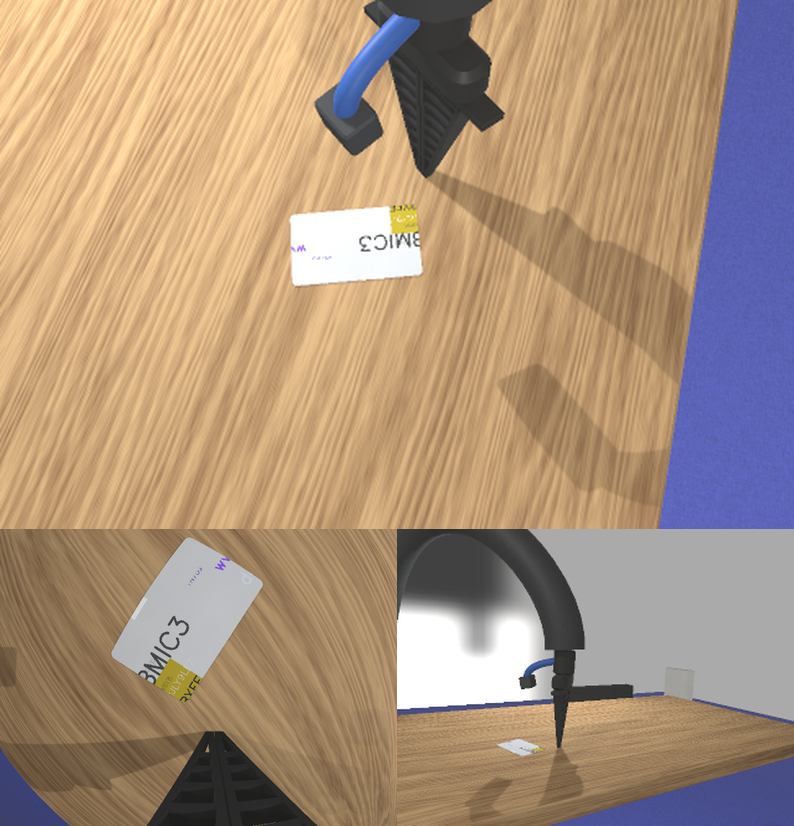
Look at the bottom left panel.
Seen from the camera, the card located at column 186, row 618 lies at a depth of 10.9 centimetres.
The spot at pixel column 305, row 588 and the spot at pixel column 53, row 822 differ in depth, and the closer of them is the spot at pixel column 305, row 588.
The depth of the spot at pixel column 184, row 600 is 10.7 centimetres.
